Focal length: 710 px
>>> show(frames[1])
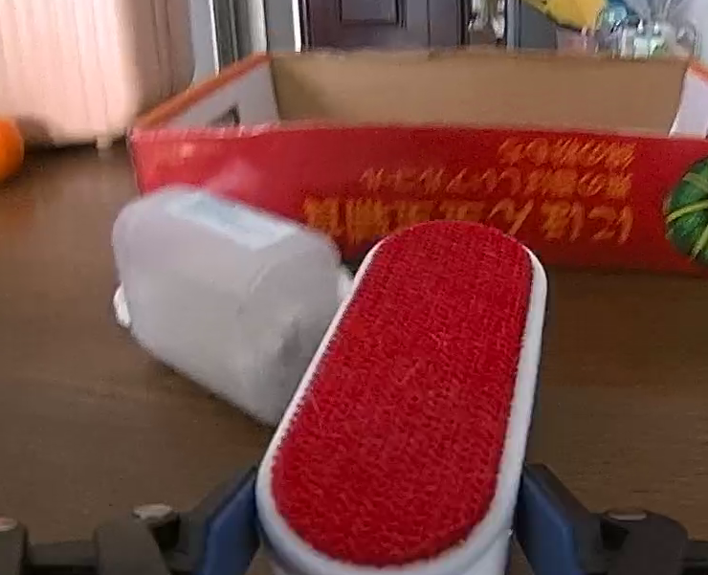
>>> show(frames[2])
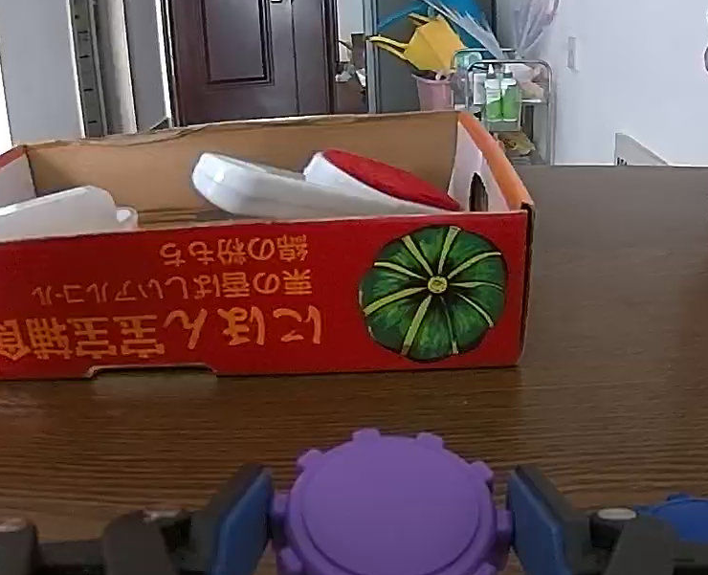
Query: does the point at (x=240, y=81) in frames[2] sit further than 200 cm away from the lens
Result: Yes
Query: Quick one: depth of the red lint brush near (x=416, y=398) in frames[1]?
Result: 14.1 cm
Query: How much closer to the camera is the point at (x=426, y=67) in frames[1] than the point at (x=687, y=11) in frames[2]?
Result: 54.8 cm
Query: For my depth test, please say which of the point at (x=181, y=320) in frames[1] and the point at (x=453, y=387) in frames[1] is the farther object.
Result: The point at (x=181, y=320) in frames[1]
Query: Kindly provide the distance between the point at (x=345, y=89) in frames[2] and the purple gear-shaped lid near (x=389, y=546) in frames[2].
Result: 440.9 cm
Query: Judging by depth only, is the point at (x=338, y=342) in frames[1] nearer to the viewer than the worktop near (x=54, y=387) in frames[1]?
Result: Yes
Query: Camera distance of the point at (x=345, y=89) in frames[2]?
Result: 434.1 cm
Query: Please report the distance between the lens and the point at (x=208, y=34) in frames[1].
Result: 341.9 cm
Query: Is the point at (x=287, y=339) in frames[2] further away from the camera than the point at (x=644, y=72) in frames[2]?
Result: No
